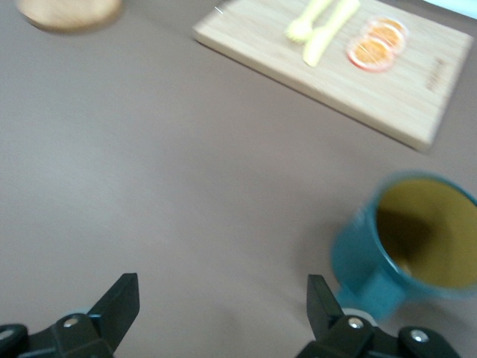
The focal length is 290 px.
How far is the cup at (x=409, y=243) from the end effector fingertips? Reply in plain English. From the fingertips, the distance to the cup at (x=409, y=243) comes to 7.3 inches.
